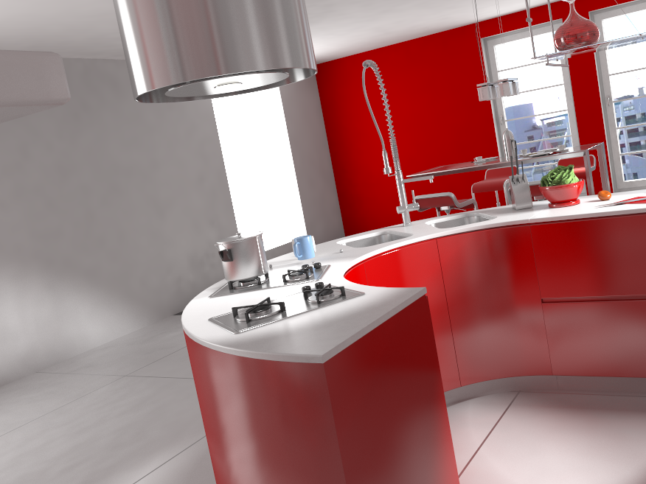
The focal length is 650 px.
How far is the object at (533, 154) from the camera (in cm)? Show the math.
Endpoints: (520, 155), (546, 153)
Actual span ≈ 24.7 cm
Apparent span = √((546 − 520)² + (155 − 153)²) = 26 px
Distance from the camera = focal length × actual span / apparent span = 650 × 24.7 / 26 = 617.5 cm
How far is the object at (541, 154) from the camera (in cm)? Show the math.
Endpoints: (526, 155), (553, 152)
Actual span ≈ 24.2 cm
Apparent span = √((553 − 526)² + (155 − 152)²) = 27 px
Distance from the camera = focal length × actual span / apparent span = 650 × 24.2 / 27 = 582.6 cm
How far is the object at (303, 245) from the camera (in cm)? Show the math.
Endpoints: (292, 245), (315, 245)
Actual span ≈ 11.0 cm
Apparent span = 315 − 292 = 23 px
Distance from the camera = focal length × actual span / apparent span = 650 × 11.0 / 23 = 310.9 cm
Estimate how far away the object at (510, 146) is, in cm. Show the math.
Endpoints: (505, 130), (509, 160)
Actual span ≈ 28.6 cm
Apparent span = √((509 − 505)² + (160 − 130)²) = 30 px
Distance from the camera = focal length × actual span / apparent span = 650 × 28.6 / 30 = 619.7 cm
